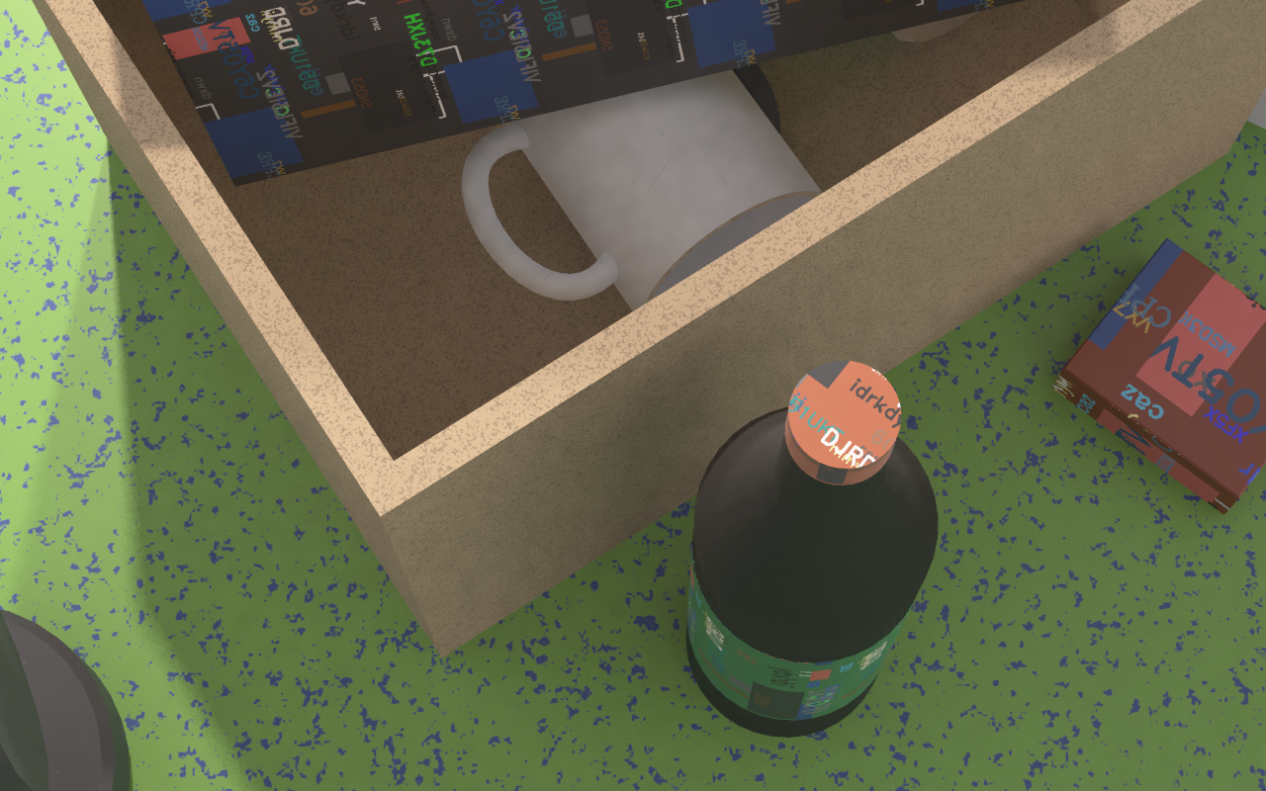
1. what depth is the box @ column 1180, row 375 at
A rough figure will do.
Roughly 93 cm.
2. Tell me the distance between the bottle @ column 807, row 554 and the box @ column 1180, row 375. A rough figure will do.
Approximately 28 cm.
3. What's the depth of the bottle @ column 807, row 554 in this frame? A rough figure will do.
It's about 70 cm away.
